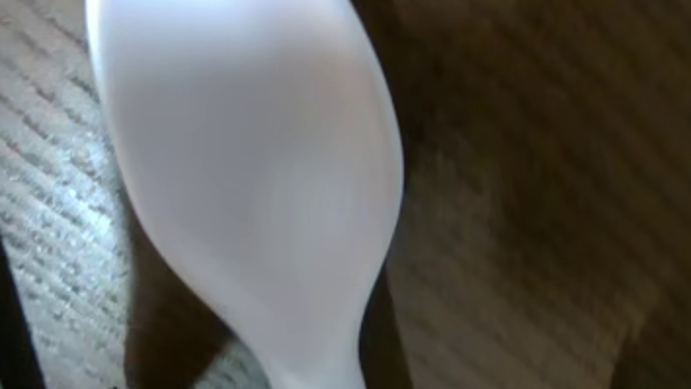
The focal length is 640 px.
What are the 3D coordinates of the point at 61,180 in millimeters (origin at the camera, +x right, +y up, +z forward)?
(-38, 2, 85)

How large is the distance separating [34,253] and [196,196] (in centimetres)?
3.0

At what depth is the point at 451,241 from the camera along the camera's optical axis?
87 millimetres

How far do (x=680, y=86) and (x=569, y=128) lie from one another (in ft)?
0.047

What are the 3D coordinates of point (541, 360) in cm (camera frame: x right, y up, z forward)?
(3.0, -2.5, 9.4)

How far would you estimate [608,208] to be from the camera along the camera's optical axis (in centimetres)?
8.4

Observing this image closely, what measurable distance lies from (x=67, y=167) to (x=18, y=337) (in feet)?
0.097

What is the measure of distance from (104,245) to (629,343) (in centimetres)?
7.7

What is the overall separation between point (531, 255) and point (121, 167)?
0.055 meters

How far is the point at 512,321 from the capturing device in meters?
0.092

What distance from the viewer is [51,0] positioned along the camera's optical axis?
7.6cm

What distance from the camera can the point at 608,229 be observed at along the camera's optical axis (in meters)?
0.086

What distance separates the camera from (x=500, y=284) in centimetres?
8.9

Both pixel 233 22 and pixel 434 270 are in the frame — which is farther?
pixel 434 270

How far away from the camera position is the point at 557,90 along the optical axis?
7.8 centimetres

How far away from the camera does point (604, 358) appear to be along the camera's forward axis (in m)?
0.094

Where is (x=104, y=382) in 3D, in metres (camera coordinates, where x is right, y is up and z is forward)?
(-0.037, -0.029, 0.098)

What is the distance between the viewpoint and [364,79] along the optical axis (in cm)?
7.2

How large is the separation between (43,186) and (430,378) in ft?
0.201

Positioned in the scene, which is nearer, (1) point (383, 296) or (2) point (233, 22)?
(2) point (233, 22)
